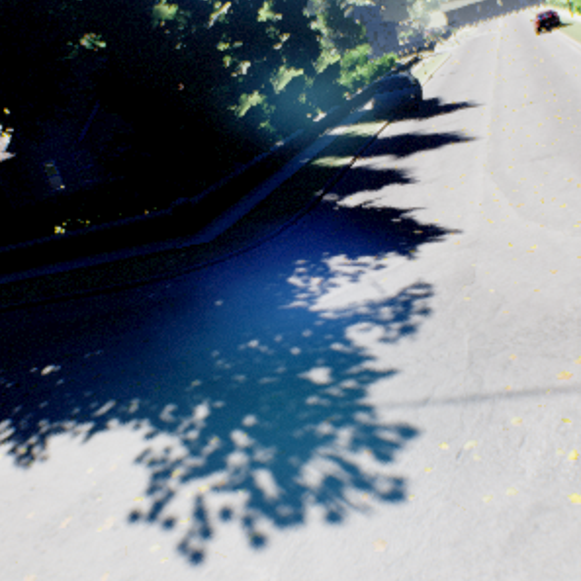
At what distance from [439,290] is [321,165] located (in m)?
12.5

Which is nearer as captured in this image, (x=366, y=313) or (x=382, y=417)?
(x=382, y=417)

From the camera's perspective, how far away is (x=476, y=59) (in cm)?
4285

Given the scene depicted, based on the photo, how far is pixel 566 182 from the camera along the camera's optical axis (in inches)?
454

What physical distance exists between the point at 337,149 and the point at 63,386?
15326 mm

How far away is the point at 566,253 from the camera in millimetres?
8756

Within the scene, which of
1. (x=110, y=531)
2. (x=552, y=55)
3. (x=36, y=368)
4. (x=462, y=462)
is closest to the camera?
(x=462, y=462)

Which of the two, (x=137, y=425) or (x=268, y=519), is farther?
(x=137, y=425)

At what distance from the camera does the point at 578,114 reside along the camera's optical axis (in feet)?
54.8

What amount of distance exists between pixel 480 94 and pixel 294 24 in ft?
35.0

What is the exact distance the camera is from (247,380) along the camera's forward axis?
327 inches

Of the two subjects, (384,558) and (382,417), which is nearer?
(384,558)

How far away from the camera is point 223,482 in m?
6.49

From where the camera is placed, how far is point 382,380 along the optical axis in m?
7.27

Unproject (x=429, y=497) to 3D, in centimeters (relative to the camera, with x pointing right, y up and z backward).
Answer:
(114, -163, -541)

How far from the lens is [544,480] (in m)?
5.17

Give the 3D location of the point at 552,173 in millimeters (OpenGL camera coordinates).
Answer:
(5373, 2440, -12402)

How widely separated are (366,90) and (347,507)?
35.4 metres

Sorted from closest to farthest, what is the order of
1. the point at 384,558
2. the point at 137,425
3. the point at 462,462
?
1. the point at 384,558
2. the point at 462,462
3. the point at 137,425

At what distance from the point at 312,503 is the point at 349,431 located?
986mm

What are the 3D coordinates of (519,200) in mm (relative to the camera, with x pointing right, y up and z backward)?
(4288, 1726, -11432)

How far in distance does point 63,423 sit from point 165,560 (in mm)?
3661

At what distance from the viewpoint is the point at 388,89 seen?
1079 inches
